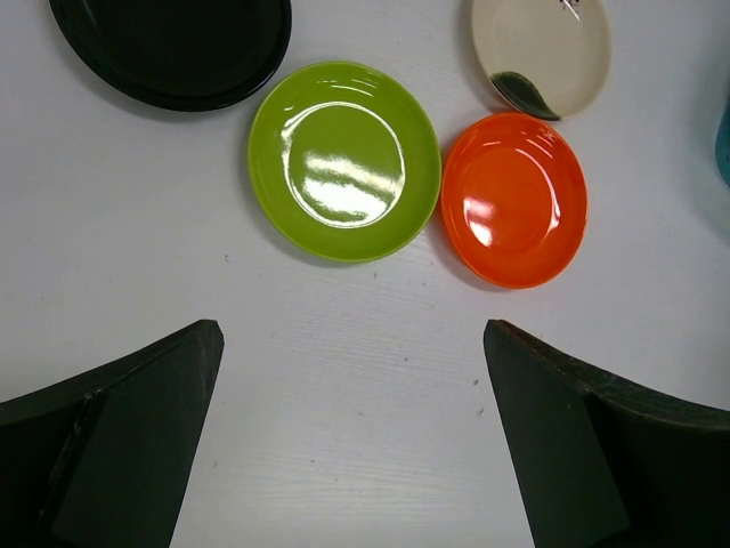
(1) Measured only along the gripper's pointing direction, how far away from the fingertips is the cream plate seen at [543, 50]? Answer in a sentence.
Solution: That'd be 34.0 centimeters.
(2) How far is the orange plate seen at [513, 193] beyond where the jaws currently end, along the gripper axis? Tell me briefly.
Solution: Approx. 22.7 centimeters.
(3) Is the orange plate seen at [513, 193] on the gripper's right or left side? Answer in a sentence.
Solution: I'd say right.
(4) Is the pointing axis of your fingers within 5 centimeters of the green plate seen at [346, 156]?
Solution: no
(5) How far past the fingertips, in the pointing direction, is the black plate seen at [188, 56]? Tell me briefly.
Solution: Close to 22.9 centimeters.
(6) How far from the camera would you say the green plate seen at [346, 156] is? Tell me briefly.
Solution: 34.4 centimeters.
